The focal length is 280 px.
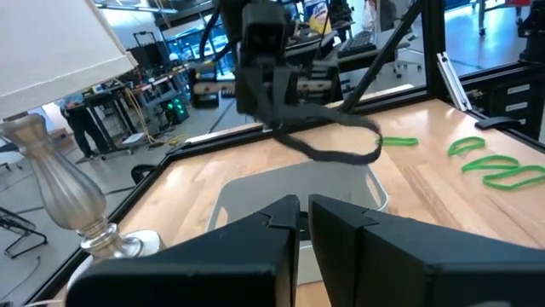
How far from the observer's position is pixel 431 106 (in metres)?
0.62

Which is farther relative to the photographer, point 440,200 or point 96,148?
point 96,148

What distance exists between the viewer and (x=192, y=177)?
0.63m

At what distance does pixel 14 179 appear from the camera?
11.847 ft

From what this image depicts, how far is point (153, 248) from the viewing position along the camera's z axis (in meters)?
0.38

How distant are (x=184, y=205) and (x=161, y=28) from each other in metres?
4.41

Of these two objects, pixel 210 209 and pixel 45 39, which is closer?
pixel 45 39

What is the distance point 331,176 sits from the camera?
1.248ft

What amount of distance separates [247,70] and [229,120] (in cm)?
322.3

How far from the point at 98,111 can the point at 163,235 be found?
3961 mm

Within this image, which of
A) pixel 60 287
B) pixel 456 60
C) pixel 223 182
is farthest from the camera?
pixel 456 60

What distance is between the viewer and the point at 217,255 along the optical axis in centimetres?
4.5

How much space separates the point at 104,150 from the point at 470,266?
4.37 m

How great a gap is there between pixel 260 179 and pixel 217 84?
13.7cm

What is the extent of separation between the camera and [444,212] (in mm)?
331

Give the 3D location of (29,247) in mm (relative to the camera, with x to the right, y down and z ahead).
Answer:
(-1984, 737, 2208)

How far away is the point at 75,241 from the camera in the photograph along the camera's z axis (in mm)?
2099

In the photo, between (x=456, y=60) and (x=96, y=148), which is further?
(x=96, y=148)

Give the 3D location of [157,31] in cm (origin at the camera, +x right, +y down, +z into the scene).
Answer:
(-178.2, -189.8, 414.8)

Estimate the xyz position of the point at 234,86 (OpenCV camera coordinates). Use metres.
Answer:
(-0.050, -0.086, 0.341)

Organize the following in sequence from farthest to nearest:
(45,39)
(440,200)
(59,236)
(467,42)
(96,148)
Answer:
(96,148) > (467,42) > (59,236) > (440,200) > (45,39)

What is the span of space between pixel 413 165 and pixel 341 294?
41.2 cm

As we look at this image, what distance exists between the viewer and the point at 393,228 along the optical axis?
0.06 m
